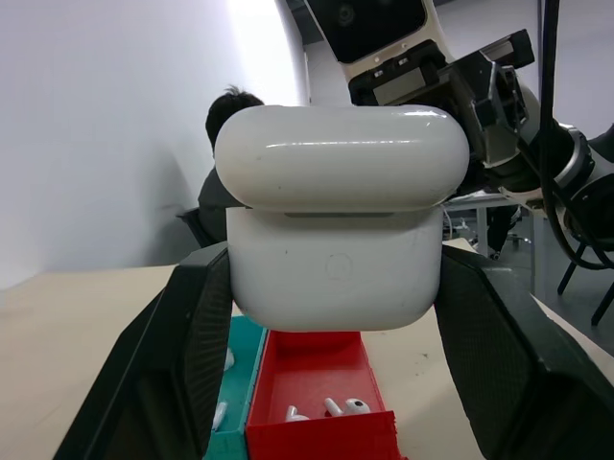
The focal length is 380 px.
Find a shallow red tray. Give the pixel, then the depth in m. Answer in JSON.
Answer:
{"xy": [317, 383], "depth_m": 0.279}

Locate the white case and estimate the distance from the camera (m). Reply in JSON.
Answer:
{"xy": [336, 225], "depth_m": 0.082}

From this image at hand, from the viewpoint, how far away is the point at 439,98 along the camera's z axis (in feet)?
0.494

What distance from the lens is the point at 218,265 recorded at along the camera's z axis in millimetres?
83

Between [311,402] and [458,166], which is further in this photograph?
[311,402]

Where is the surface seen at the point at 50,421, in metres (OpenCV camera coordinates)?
(-0.191, 0.145, 0.281)

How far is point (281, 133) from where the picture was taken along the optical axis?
7.2 centimetres

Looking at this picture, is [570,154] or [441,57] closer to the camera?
[441,57]

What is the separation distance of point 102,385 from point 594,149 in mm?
350

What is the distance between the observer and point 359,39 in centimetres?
16.4

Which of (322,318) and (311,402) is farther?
(311,402)

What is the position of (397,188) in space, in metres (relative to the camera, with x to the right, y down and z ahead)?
(0.018, -0.008, 0.073)

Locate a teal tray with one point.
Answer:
(239, 383)

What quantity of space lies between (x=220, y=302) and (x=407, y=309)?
4.1cm

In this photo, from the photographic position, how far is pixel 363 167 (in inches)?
2.79

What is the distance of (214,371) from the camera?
0.076m

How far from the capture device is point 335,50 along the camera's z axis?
0.551 feet

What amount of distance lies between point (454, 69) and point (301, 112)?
0.294 feet

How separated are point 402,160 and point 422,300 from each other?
1.30 inches

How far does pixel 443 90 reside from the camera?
0.146 m
